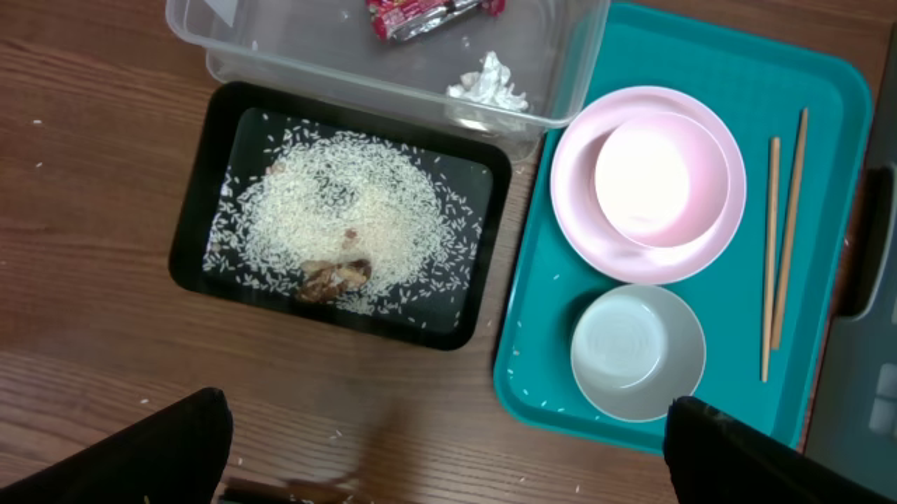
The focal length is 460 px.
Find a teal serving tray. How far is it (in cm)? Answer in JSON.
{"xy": [751, 76], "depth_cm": 45.0}
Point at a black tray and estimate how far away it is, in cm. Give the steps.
Position in the image: (254, 111)
Edges: (191, 180), (491, 253)
Span in the image = √((491 - 191)² + (253 - 180)²) = 309 px
Real span ≈ 27.4 cm
Distance from the camera = focal length · real span / span in the image = 460 · 27.4 / 309 = 40.8 cm
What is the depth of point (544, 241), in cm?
43.8
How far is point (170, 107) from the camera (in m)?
0.426
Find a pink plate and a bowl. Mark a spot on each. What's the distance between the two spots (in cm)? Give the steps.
Pink plate: pixel (634, 263), depth ≈ 43.1 cm
Bowl: pixel (639, 347), depth ≈ 43.6 cm
Difference in the image plane ≈ 8.1 cm
Depth difference = 43.6 - 43.1 = 0.5 cm
Straight-line distance = √(difference in the image plane² + depth difference²) = √(8.1² + 0.5²) = 8.1 cm
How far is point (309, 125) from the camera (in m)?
0.430
